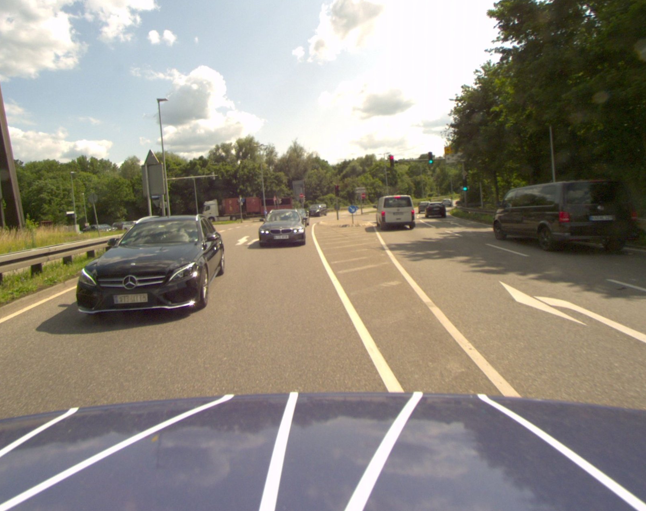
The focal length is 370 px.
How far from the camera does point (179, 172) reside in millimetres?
71670

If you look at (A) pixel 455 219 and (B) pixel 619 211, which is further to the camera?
(A) pixel 455 219

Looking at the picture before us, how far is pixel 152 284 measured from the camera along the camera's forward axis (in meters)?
5.05

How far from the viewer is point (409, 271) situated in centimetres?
911

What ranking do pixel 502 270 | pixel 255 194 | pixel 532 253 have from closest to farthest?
pixel 502 270, pixel 532 253, pixel 255 194

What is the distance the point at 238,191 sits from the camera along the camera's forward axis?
231ft

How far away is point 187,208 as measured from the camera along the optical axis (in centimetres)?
7349

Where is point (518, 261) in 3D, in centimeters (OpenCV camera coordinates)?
(506, 9, 1015)

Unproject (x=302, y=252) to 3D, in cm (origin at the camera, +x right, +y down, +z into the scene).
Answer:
(-79, -14, 1313)

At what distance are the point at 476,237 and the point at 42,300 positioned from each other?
51.4 feet

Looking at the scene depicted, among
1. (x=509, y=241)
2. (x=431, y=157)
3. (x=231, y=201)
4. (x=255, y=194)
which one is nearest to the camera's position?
(x=509, y=241)

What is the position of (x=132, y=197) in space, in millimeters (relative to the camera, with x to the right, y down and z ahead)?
(-37486, -11341, 68147)

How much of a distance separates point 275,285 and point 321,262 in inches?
125

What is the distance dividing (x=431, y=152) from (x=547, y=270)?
28.7 metres

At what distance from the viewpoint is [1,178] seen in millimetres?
21570

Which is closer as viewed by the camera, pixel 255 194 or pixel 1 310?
pixel 1 310

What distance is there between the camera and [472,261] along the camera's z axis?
10.2m

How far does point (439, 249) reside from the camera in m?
13.0

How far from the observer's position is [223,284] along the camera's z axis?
809 cm

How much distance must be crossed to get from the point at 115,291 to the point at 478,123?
26.2 meters

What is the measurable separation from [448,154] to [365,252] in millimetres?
26286

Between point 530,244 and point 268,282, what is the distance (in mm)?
10176

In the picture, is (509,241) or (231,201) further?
(231,201)
